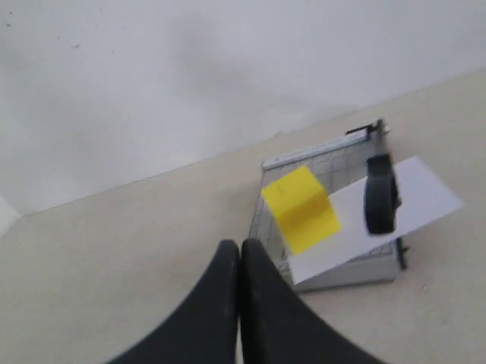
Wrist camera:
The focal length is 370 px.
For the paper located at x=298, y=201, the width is 6.2 cm.
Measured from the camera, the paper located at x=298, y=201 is 40.3 cm away.
